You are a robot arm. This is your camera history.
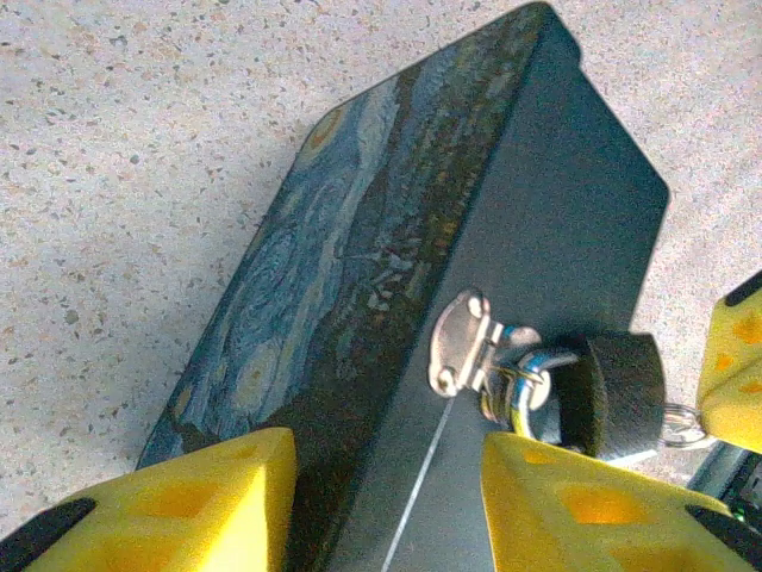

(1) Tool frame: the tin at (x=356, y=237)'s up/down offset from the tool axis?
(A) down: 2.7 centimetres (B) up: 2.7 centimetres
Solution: B
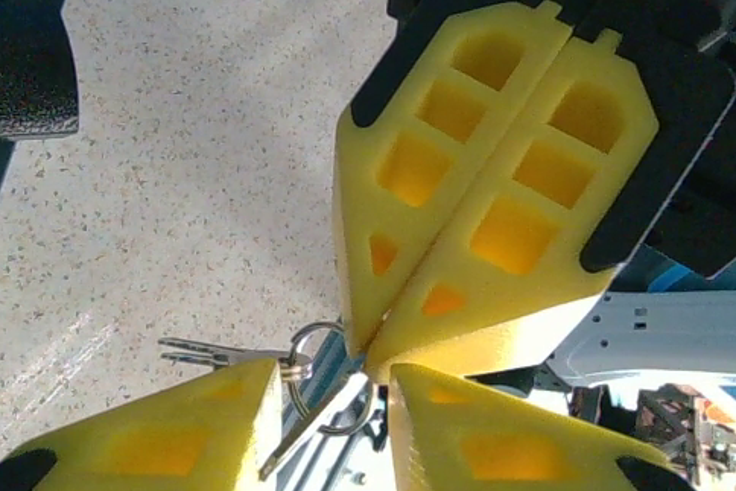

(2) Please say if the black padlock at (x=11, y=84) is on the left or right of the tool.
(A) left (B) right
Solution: A
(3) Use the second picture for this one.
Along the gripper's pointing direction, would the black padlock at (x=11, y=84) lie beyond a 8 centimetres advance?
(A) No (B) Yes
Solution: A
